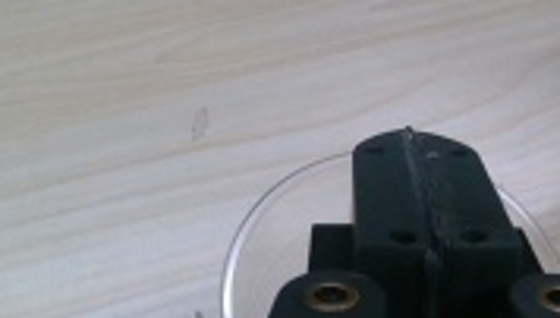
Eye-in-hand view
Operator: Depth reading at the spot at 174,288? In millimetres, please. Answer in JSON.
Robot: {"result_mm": 238}
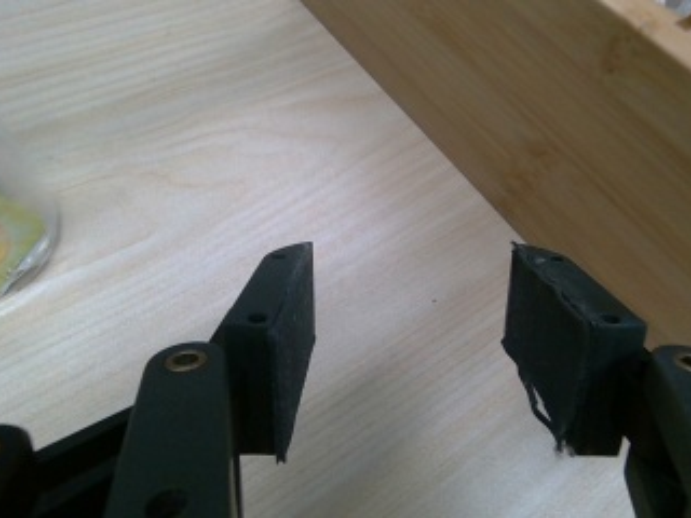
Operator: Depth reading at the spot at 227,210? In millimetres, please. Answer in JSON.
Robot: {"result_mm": 155}
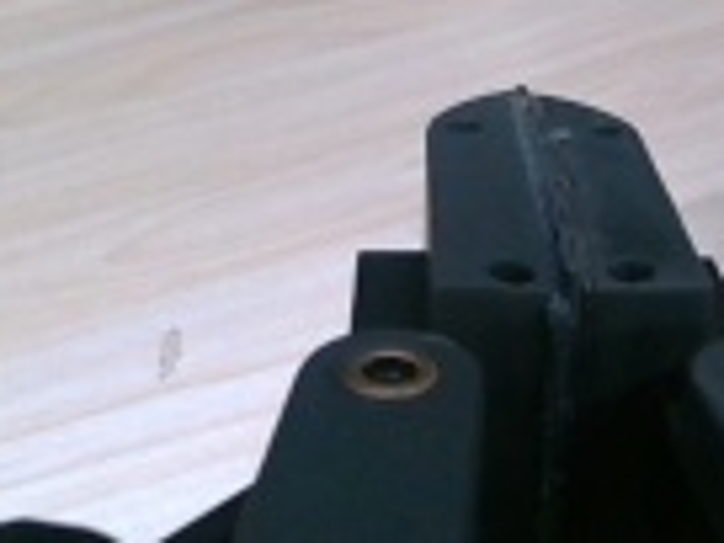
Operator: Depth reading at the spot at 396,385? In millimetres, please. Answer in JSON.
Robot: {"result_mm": 75}
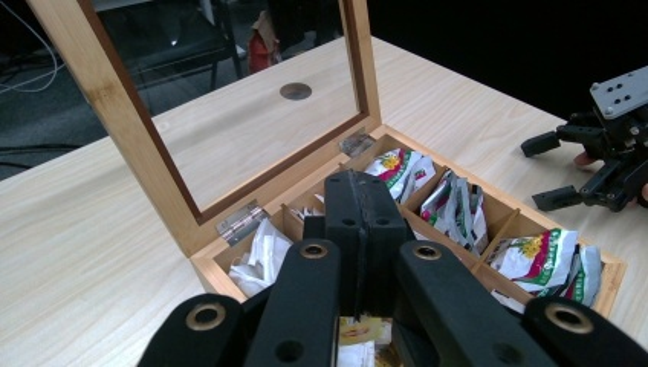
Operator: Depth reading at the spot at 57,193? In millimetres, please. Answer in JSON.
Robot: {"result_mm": 367}
